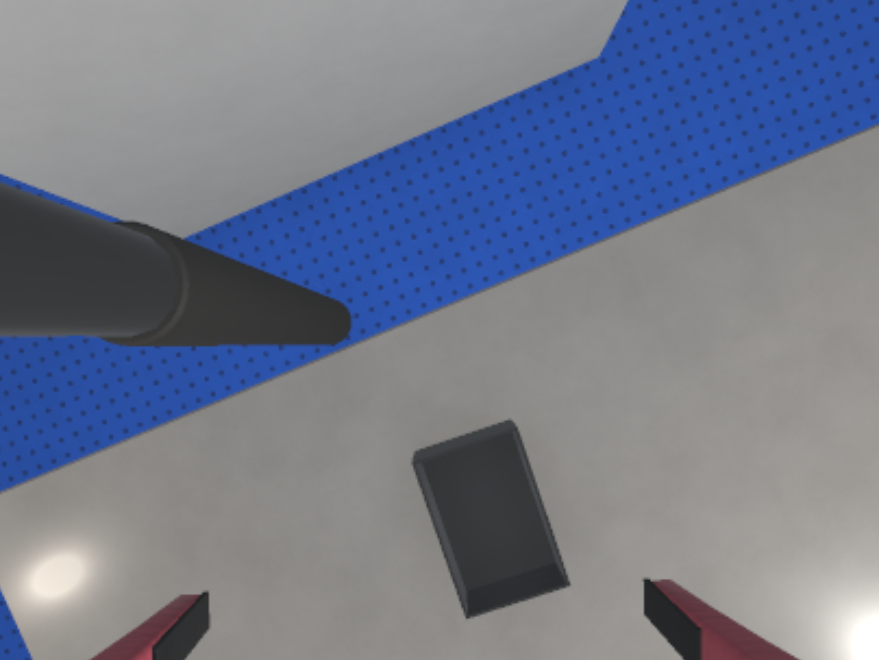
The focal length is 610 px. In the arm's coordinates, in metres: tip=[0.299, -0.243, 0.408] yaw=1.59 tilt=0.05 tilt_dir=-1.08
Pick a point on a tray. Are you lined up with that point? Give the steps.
Tray: pixel (490, 519)
Going straight down, the gripper lands at: (442, 419)
Error right in the picture ≈ 0.035 m
Error up in the picture ≈ -0.076 m
Picture right, in the arm's axes = (cos(yaw), sin(yaw)) = (cos(1.59), sin(1.59)) = (-0.019, 1.000)
Picture up, in the arm's axes = (-sin(yaw), cos(yaw)) = (-1.000, -0.019)
Move = error right × picture right + error up × picture up = 0.035 × (-0.019, 1.000) + (-0.076) × (-1.000, -0.019) = (0.075, 0.036) m
Goal = tip + move = (0.299, -0.243) + (0.075, 0.036) = (0.374, -0.207) m
Length of the move = √(0.075² + 0.036²) = 0.083 m
Lined up (within 0.02 m)? 0.083 ≥ 0.02, so no
